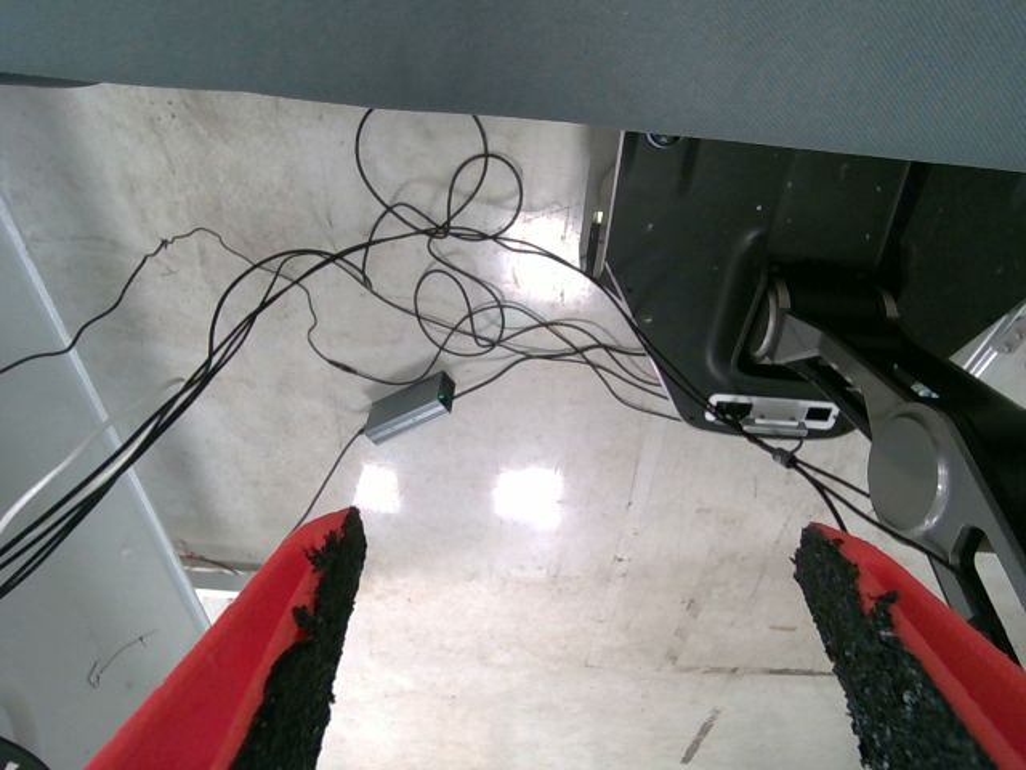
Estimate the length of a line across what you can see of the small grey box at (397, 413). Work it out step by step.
Physical size ≈ 21.9 cm
Edge pixels: (364, 428), (455, 387)
Size in pixels = √((455 − 364)² + (428 − 387)²) = 100 px
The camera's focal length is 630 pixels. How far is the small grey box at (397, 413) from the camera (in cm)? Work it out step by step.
Depth = focal length × physical size ÷ size in pixels = 630 × 21.9 ÷ 100 = 138.0 cm
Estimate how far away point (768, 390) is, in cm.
97.0
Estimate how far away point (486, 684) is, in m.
2.40
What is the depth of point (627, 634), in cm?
212.8
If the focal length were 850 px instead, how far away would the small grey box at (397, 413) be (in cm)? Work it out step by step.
Depth = focal length × physical size ÷ size in pixels = 850 × 21.9 ÷ 100 = 186.2 cm
